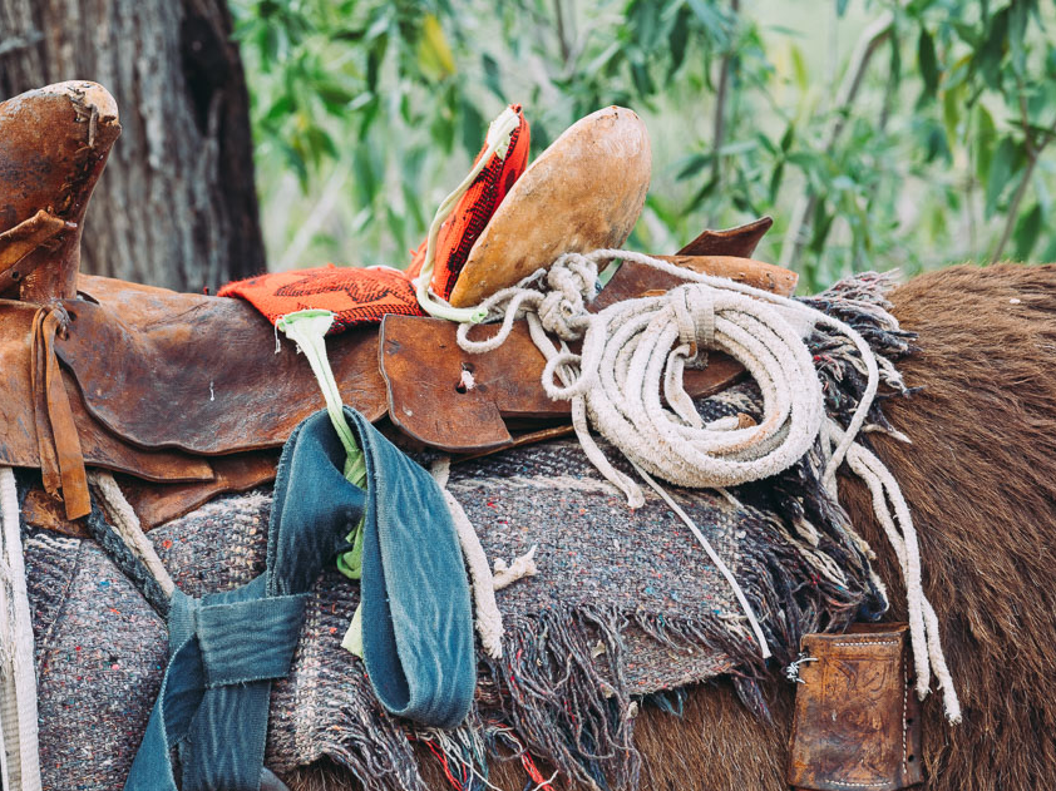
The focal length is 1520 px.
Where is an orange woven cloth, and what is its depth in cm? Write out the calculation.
Location: (391, 282)
Opposite edges: (269, 320), (526, 167)
Size in the image = √((526 − 269)² + (320 − 167)²) = 299 px
Actual size ≈ 19.6 cm
Depth = focal length × actual size ÷ size in the image = 1520 × 19.6 ÷ 299 = 99.6 cm
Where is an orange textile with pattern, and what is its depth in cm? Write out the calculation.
Location: (330, 293)
Opposite edges: (220, 291), (414, 297)
Size in the image = √((414 − 220)² + (297 − 291)²) = 194 px
Actual size ≈ 12.8 cm
Depth = focal length × actual size ÷ size in the image = 1520 × 12.8 ÷ 194 = 100.3 cm
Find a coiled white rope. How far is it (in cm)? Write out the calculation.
Location: (669, 419)
Opposite edges: (533, 278), (960, 708)
Size in the image = √((960 − 533)² + (708 − 278)²) = 606 px
Actual size ≈ 36.9 cm
Depth = focal length × actual size ÷ size in the image = 1520 × 36.9 ÷ 606 = 92.6 cm
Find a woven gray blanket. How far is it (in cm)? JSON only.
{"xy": [99, 644], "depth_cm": 88.1}
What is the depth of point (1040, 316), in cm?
96.4
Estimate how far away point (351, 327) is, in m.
0.97
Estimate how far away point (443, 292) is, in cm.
101.1
